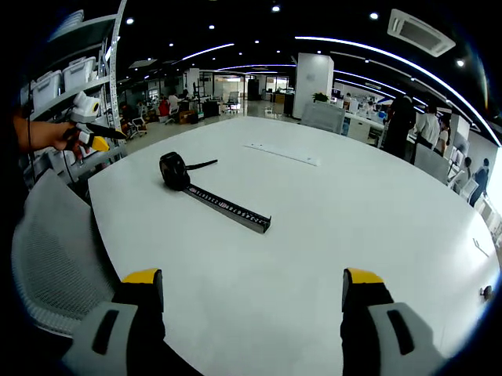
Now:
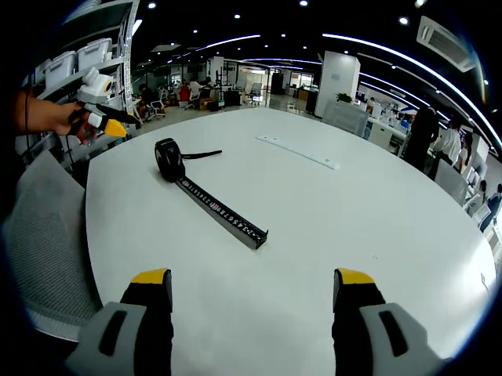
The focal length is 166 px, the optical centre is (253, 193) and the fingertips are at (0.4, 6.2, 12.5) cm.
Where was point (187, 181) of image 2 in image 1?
[193, 188]
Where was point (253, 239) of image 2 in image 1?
[260, 224]
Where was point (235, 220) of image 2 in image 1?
[243, 213]
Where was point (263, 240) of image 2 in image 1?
[268, 225]
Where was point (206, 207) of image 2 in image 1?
[216, 206]
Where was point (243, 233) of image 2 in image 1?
[251, 222]
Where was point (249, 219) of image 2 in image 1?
[253, 211]
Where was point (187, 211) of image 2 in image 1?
[198, 214]
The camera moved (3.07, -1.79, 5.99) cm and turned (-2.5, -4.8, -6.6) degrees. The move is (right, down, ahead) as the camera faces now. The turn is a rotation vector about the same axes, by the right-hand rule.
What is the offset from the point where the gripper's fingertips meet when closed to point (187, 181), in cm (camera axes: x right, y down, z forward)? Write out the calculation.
Match in image 1: (193, 188)
Lens distortion: too large to triangulate
Depth: about 32.4 cm
Right of the camera: about -13.8 cm
Down from the camera: about -2.6 cm
Offset = (right, down, depth) - fingertips = (-13.8, -2.6, 32.4) - (0.4, 6.2, 12.5) = (-14.2, -8.8, 19.9) cm
If I closed now, would that point be between the fingertips? no
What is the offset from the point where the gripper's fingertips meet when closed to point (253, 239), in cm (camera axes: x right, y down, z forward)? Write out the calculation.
Match in image 1: (260, 224)
Lens distortion: small
With the camera's turn undone = (260, 224) rotated by (2.5, 4.8, 6.6) degrees = (271, 218)
Parallax in y = 218 - 239 = -21 px
Pixels from centre = 218 - 193 = 25 px
Depth = (focal length * move down - pixels from centre * move ahead) / parallax = (166 * (-1.79) - 25 * 5.99) / (-21) = (-297.14 - 149.75) / (-21) = -446.89 / (-21) = 21.3 cm
Right of the camera = (x - centre x) * depth / focal length = (253 - 253) * 21.3 / 166 = 0.0 cm
Down from the camera = (y - centre y) * depth / focal length = (239 - 193) * 21.3 / 166 = 5.9 cm
Offset = (right, down, depth) - fingertips = (0.0, 5.9, 21.3) - (0.4, 6.2, 12.5) = (-0.4, -0.3, 8.8) cm
If I closed now, would that point be between the fingertips? no
